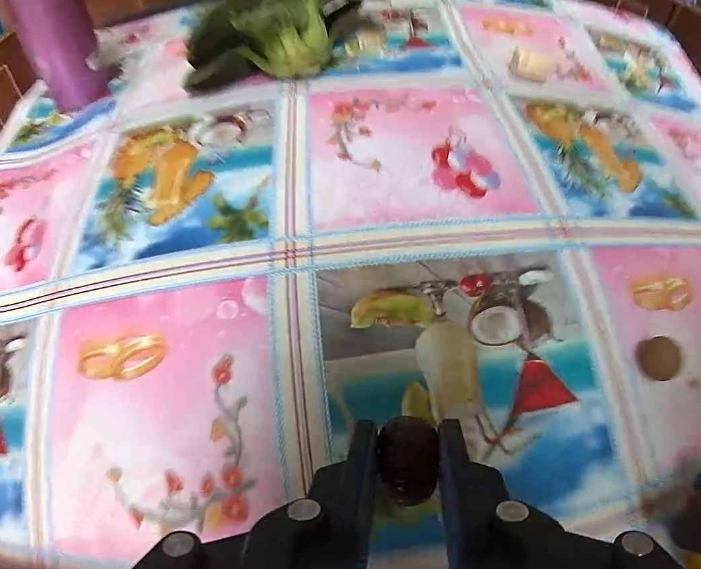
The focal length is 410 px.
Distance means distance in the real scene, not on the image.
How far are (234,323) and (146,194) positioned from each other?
0.114 m

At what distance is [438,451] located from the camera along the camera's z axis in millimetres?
110

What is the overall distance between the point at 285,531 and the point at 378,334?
0.375 ft

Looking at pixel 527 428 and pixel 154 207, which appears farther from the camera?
pixel 154 207

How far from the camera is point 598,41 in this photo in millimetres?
334

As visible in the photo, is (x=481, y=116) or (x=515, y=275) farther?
(x=481, y=116)

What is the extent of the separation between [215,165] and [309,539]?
219 millimetres

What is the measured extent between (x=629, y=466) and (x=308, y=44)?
315 millimetres

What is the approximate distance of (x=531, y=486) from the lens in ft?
0.464

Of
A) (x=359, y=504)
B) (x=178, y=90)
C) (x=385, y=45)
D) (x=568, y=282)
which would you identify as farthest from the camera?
(x=385, y=45)

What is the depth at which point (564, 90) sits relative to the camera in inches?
11.25

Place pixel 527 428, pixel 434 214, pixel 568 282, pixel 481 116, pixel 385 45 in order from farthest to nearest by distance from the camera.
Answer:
pixel 385 45 > pixel 481 116 > pixel 434 214 > pixel 568 282 > pixel 527 428

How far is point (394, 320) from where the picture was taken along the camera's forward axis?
181 mm

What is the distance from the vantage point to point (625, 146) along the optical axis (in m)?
0.251

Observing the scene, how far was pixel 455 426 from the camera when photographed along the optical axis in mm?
110

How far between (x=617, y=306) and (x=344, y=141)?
183mm

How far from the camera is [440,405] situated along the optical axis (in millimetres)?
161

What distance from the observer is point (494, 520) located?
6.9cm

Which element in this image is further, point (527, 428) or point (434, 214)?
point (434, 214)

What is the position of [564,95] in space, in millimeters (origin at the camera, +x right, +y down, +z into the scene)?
(169, -162, 281)

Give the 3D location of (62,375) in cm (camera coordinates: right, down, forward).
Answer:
(-15.1, 4.1, 17.2)

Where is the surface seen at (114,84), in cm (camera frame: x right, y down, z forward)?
(-22.8, -19.4, 31.1)

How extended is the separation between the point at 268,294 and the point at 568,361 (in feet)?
0.469
